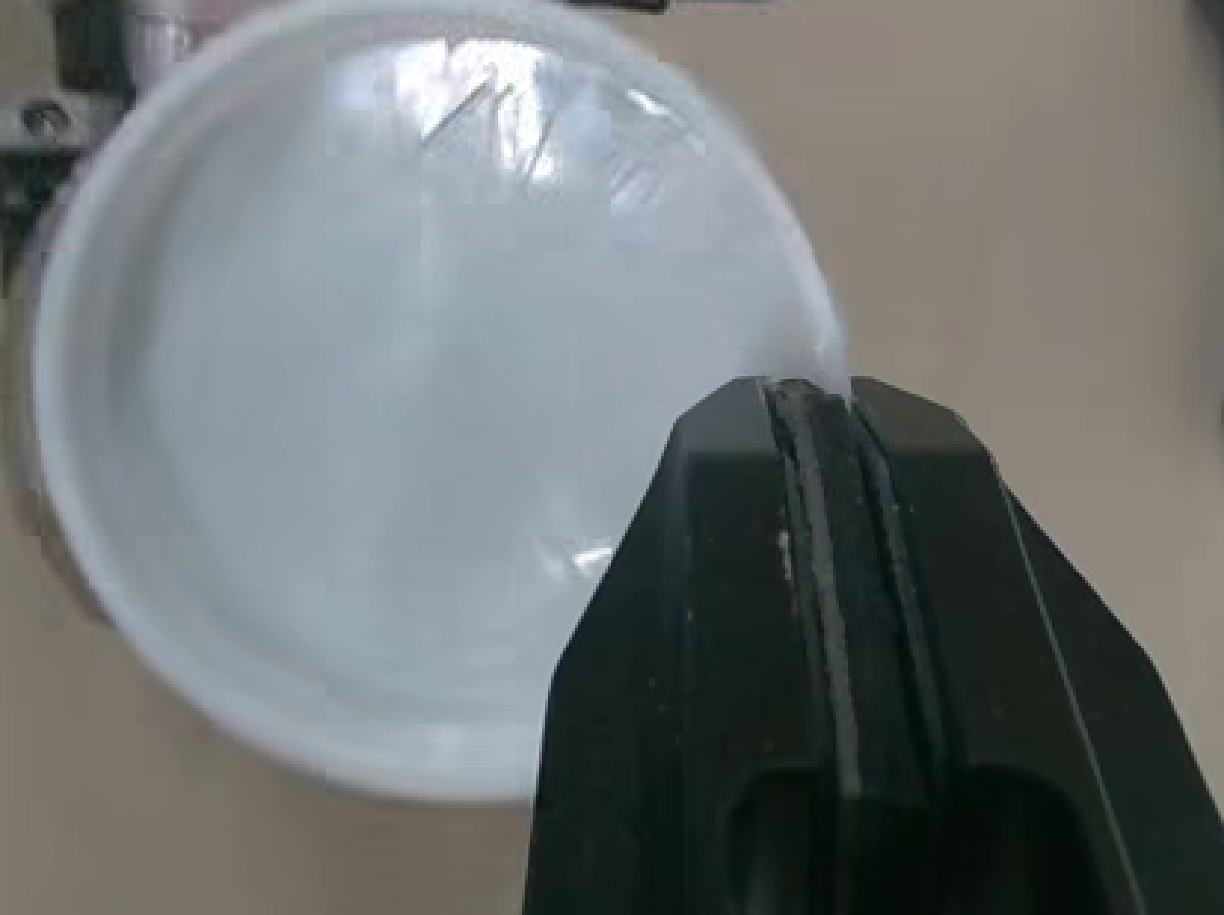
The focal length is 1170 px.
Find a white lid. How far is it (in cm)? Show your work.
Location: (404, 270)
Endpoints: (160, 673), (639, 51)
Apparent size = sqrt((639 - 160)^2 + (673 - 51)^2) = 785 px
Real size ≈ 6.7 cm
Distance = focal length * real size / apparent size = 1170 * 6.7 / 785 = 10.0 cm
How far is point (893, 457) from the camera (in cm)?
7.4
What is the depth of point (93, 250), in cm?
9.4
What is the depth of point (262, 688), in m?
0.098
